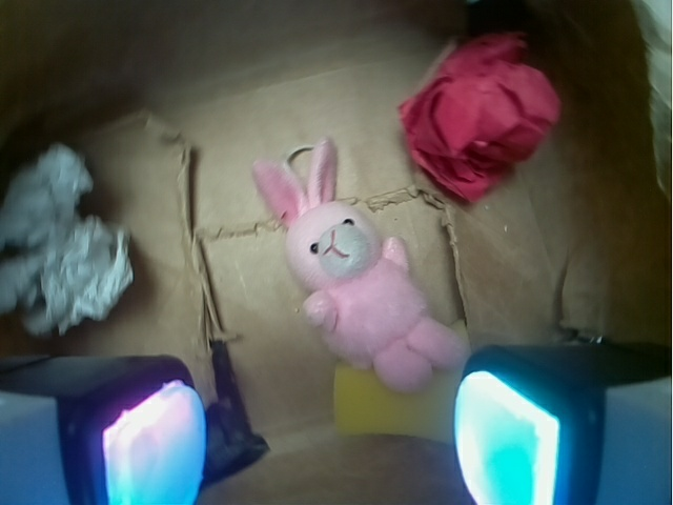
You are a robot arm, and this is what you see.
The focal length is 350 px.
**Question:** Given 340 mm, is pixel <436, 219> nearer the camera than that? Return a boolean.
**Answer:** true

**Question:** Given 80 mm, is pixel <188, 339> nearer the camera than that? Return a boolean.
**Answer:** false

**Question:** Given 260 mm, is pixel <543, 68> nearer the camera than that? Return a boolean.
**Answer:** true

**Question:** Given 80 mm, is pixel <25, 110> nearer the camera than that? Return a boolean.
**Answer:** false

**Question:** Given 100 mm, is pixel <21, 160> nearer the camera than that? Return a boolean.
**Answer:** false

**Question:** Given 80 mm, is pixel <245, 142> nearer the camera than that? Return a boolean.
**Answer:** false

